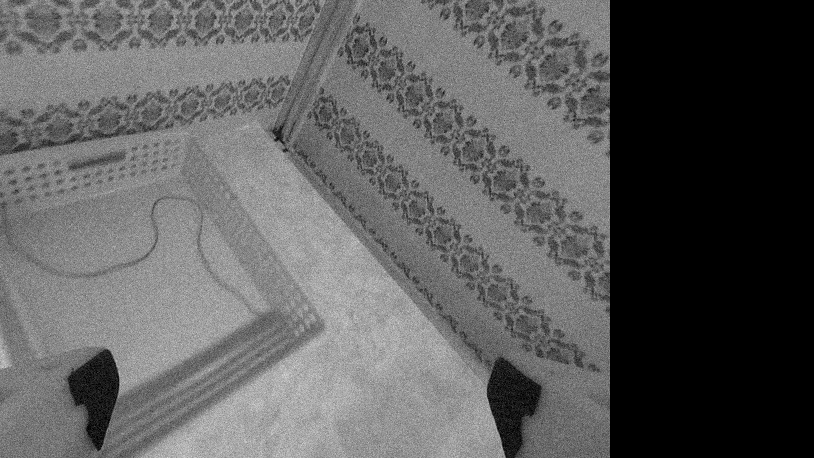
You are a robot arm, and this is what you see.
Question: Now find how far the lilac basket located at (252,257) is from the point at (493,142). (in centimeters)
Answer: 35.6

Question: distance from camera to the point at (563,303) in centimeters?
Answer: 50.9

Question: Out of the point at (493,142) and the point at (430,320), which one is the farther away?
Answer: point at (430,320)

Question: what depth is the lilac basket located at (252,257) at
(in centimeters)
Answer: 48.4

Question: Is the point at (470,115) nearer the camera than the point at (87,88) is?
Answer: no

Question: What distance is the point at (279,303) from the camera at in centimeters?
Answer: 47.0

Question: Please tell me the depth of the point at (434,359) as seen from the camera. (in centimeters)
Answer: 54.6

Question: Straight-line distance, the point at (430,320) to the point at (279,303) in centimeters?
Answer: 28.1

